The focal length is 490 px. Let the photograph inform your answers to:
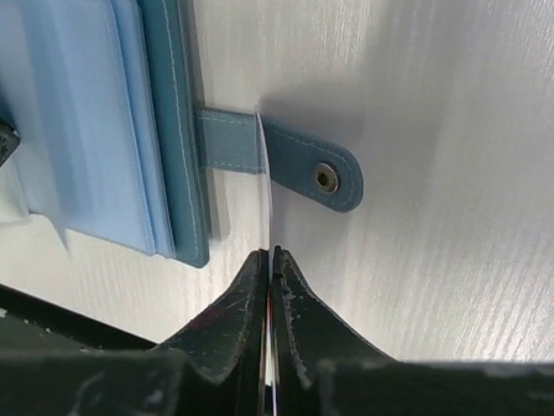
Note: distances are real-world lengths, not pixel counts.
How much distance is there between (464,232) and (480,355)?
2.14 inches

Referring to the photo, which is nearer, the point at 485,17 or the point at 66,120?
the point at 485,17

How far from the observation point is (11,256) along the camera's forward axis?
10.09 inches

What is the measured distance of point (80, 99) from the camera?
0.157 m

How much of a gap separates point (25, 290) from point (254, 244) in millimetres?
163

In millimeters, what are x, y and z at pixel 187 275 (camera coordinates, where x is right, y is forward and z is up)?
(-38, 208, -29)

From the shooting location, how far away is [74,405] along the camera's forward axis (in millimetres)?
32

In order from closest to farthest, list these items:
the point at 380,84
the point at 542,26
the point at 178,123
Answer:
the point at 542,26 → the point at 380,84 → the point at 178,123

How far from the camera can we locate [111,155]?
16.5 centimetres

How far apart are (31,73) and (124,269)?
9.6cm

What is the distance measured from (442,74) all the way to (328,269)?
81 millimetres

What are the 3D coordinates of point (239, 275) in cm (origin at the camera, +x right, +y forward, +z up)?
(-0.9, 11.9, -1.6)

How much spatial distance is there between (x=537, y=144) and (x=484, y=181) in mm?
17

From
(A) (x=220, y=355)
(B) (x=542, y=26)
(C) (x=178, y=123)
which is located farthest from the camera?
(C) (x=178, y=123)

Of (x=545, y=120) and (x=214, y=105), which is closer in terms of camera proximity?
(x=545, y=120)

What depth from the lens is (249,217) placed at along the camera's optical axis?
17.5 cm

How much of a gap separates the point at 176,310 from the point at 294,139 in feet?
0.376

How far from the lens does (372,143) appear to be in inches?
5.53

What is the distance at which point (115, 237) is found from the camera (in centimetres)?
18.9

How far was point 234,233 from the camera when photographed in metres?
0.182

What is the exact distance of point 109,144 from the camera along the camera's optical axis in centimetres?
16.3

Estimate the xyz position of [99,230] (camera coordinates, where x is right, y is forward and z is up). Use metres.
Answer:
(-0.069, 0.191, -0.009)

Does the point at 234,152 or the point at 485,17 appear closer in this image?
the point at 485,17
